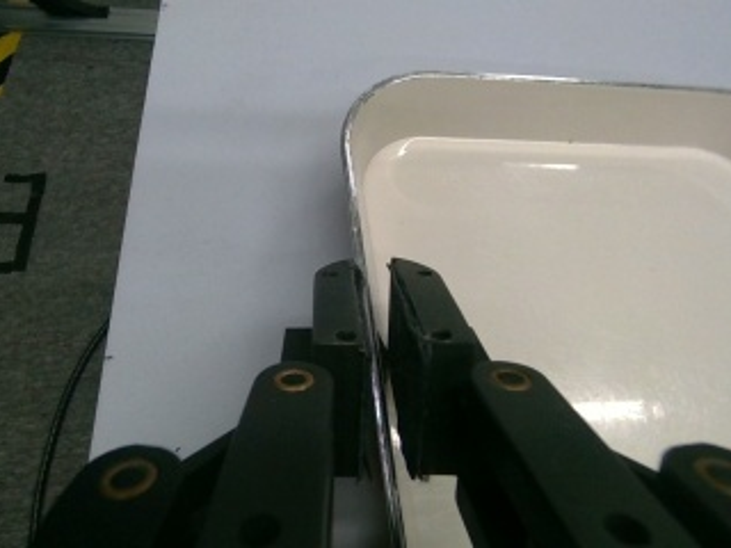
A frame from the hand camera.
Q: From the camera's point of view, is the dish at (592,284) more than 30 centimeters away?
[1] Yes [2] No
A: 2
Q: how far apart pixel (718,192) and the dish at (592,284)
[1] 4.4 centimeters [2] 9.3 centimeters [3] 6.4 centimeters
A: 3
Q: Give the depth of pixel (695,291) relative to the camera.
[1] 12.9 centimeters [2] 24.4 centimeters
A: 1
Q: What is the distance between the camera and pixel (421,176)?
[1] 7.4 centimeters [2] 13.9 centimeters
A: 2
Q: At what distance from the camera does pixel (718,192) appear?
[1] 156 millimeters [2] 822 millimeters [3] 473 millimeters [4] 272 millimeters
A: 1
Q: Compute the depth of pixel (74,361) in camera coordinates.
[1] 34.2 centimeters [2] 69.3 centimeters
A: 2
